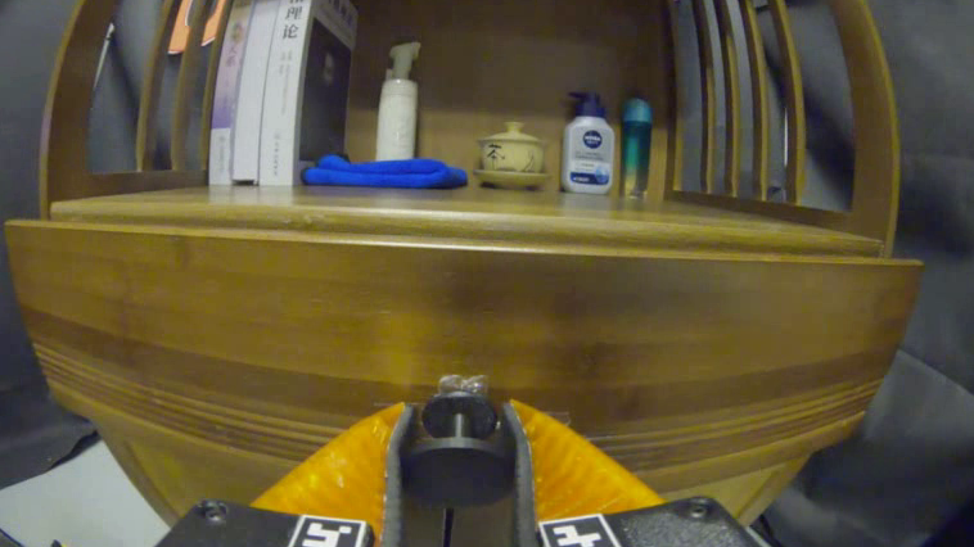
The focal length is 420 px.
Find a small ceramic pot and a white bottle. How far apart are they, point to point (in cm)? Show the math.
Small ceramic pot: at (512, 153), depth ≈ 42.1 cm
White bottle: at (397, 102), depth ≈ 43.9 cm
Difference in the image plane ≈ 14.7 cm
Depth difference = 43.9 - 42.1 = 1.8 cm
Total distance = √(difference in the image plane² + depth difference²) = √(14.7² + 1.8²) = 14.8 cm
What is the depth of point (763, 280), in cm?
15.3
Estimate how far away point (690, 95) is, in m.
0.430
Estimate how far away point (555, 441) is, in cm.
11.3
